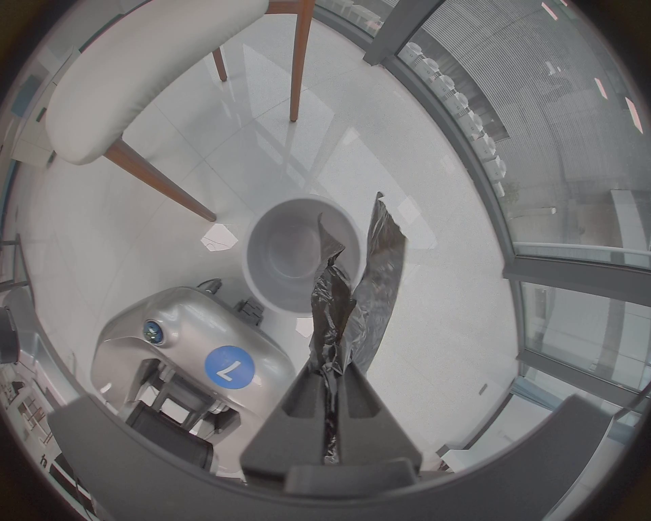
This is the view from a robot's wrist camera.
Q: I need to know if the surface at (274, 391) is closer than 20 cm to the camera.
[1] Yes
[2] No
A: [2] No
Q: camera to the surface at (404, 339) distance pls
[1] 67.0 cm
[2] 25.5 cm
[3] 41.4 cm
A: [1] 67.0 cm
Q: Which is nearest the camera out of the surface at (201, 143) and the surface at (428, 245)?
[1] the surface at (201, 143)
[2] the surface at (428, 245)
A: [1] the surface at (201, 143)
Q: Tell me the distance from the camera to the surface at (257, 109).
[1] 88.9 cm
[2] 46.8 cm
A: [2] 46.8 cm
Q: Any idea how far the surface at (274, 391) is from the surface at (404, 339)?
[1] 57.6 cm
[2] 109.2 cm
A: [1] 57.6 cm
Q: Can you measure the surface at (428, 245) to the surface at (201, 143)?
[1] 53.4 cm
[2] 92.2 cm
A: [2] 92.2 cm
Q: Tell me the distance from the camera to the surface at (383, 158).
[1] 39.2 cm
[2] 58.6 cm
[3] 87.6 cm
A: [2] 58.6 cm
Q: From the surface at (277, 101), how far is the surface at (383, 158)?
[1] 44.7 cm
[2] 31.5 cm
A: [1] 44.7 cm
